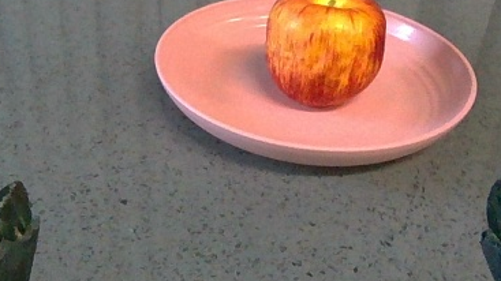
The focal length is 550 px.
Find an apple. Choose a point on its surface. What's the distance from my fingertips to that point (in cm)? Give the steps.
Where the fingertips would meet: pixel (247, 189), depth ≈ 10.2 cm
Apple: pixel (326, 29), depth ≈ 29.1 cm
Ahead = object depth − fingertip depth = 29.1 − 10.2 = 18.9 cm
Right of the fingertips ≈ 5.9 cm
Down from the fingertips ≈ -4.6 cm
Straight-line distance = √(ahead² + right² + down²) = √(18.9² + 5.9² + (-4.6)²) = 20.3 cm
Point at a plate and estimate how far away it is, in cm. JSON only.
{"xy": [210, 66], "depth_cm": 36.9}
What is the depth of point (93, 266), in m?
0.231
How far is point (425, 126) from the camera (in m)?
0.305
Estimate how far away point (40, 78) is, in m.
0.371
